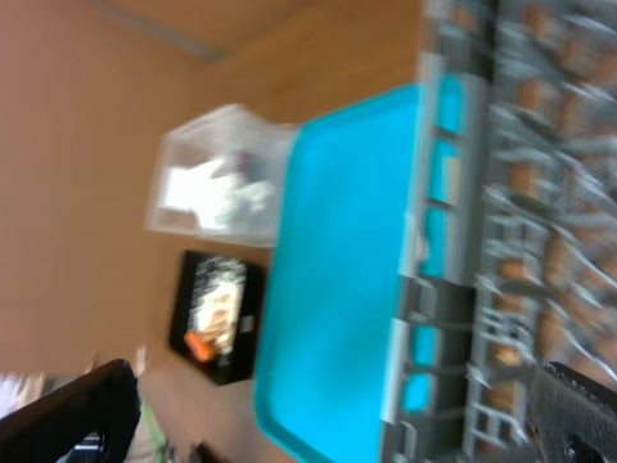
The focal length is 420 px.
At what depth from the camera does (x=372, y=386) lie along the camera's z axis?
0.415 metres

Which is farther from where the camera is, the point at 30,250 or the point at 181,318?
the point at 30,250

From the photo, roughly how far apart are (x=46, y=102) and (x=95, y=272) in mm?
374

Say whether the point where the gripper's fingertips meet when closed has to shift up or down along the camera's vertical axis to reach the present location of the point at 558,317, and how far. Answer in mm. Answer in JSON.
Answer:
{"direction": "down", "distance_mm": 26}

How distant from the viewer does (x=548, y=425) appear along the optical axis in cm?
8.5

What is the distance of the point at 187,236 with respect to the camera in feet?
3.028

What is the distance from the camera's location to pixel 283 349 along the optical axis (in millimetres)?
553

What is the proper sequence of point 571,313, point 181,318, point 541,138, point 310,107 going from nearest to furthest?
1. point 571,313
2. point 541,138
3. point 310,107
4. point 181,318

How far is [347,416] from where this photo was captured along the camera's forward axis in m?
0.436

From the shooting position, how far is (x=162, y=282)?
100.0 cm

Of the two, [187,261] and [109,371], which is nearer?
[109,371]

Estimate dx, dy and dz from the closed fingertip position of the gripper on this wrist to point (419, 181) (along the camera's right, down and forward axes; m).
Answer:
(0.070, -0.068, 0.186)

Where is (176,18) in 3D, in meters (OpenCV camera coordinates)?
(-0.287, -0.466, 0.924)

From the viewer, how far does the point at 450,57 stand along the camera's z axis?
0.295 m

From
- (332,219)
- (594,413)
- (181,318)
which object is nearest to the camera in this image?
(594,413)

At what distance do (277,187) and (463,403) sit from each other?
16.42 inches

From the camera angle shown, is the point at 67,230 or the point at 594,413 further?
the point at 67,230

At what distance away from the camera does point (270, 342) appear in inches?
22.55

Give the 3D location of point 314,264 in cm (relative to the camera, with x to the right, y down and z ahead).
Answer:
(0.8, 4.1, 53.0)

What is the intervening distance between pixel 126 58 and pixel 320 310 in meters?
0.806

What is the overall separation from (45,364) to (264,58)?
0.801m

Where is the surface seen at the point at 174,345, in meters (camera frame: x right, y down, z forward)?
(-0.253, 0.216, 0.807)

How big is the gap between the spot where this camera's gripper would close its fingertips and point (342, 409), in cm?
38.2

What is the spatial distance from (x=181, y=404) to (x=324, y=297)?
45.3 centimetres

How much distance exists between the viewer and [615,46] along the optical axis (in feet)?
0.906

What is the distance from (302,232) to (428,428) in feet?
1.067

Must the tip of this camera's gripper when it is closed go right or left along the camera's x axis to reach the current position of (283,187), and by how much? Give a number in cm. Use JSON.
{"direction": "left", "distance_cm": 4.2}
